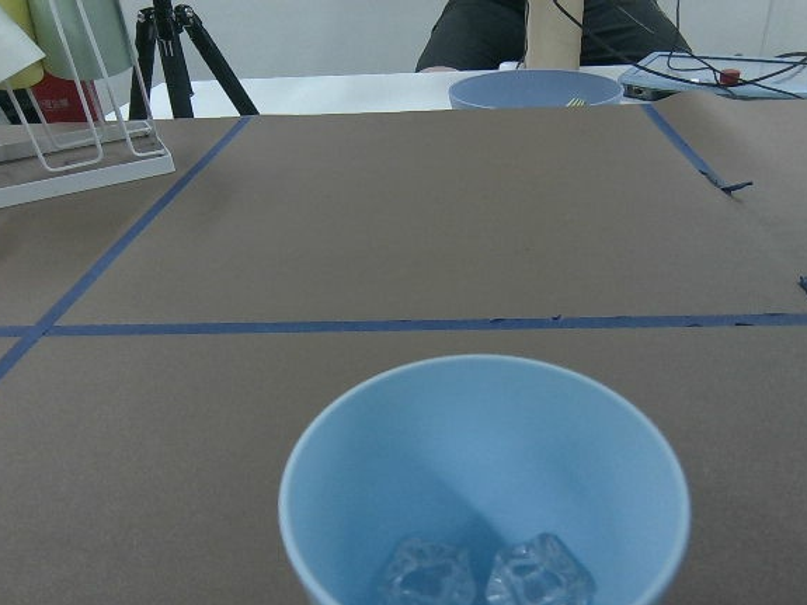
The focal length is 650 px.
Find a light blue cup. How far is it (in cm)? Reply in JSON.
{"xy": [479, 452], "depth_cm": 16.7}
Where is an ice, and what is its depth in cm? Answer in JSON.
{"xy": [541, 590], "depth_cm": 16.1}
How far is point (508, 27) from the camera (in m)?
1.357
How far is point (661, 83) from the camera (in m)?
1.011
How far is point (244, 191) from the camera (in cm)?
49.5
